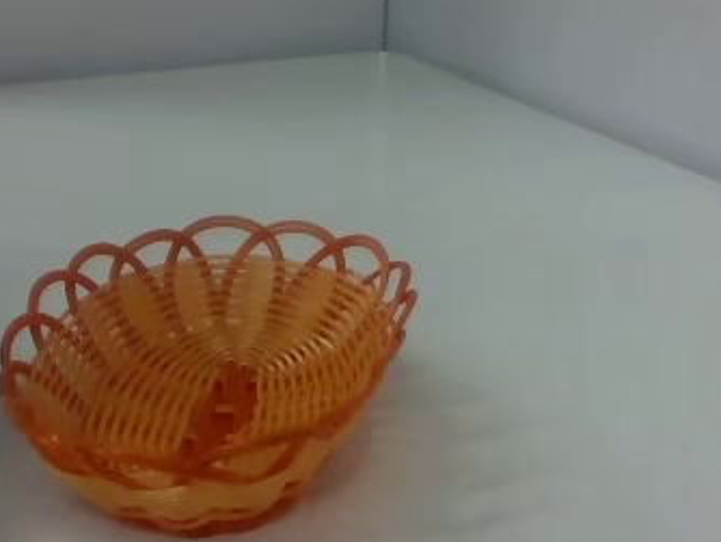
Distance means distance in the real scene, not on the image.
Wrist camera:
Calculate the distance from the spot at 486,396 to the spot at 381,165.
Roughly 29 cm.
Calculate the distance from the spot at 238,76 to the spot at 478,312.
Roughly 45 cm.
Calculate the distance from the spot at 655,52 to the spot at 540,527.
Roughly 44 cm.
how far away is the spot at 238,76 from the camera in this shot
Maybe 94 cm.
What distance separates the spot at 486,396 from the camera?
I'd say 47 cm.
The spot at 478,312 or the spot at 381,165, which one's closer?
The spot at 478,312, I think.
